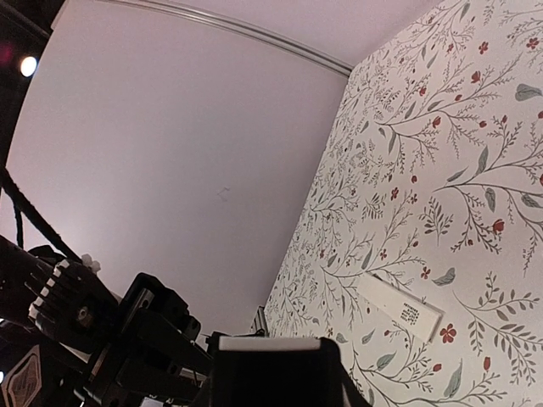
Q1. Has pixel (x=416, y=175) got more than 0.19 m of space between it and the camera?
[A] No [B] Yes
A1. B

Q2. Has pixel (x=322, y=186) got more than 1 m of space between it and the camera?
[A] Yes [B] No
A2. B

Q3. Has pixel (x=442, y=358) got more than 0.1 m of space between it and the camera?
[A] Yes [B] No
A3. A

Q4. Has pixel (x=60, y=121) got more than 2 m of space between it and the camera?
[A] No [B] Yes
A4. A

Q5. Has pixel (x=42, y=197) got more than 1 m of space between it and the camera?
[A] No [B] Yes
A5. A

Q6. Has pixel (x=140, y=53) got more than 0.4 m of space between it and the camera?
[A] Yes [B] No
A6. A

